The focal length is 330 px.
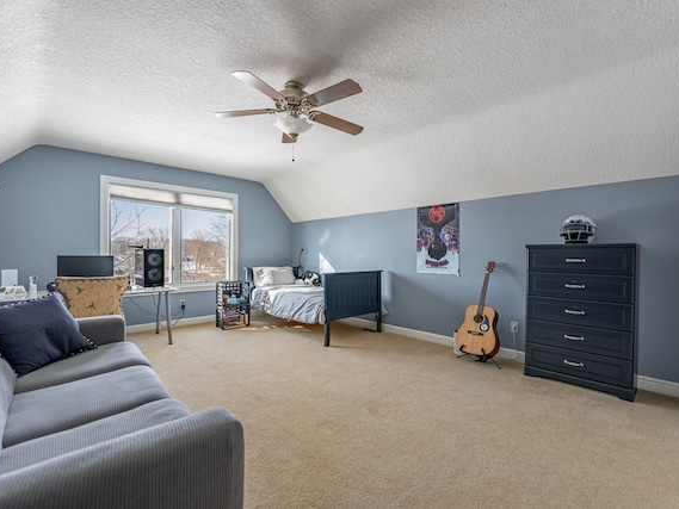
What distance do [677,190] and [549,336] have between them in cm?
154

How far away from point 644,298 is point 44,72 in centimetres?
492

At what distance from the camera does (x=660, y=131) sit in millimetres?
2538

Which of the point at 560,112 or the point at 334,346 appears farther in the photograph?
the point at 334,346

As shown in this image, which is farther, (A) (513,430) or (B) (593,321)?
(B) (593,321)

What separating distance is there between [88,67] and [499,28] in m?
2.64

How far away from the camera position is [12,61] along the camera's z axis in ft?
6.33

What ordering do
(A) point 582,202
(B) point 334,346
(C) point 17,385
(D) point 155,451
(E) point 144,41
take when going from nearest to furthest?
(D) point 155,451, (C) point 17,385, (E) point 144,41, (A) point 582,202, (B) point 334,346

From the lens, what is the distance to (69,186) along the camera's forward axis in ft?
13.0

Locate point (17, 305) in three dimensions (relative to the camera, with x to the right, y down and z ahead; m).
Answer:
(-1.85, 0.30, 1.83)

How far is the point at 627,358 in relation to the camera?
99.8 inches

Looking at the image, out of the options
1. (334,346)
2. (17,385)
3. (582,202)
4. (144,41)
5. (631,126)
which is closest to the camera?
(17,385)

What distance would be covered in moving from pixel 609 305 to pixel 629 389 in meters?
0.62

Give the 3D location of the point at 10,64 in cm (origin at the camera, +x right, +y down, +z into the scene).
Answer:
(-202, -116, 195)

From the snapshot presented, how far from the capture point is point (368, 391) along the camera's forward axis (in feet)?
8.68

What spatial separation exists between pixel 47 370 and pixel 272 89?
2090 millimetres

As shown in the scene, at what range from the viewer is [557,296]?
2865 mm

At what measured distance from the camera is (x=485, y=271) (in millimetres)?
3778

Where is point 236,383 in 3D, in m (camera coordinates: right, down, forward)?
(-0.88, 1.10, 2.77)

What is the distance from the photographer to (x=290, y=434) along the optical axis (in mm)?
2009

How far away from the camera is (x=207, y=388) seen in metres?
2.67

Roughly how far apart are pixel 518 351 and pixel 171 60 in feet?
13.2

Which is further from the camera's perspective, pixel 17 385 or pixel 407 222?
pixel 407 222
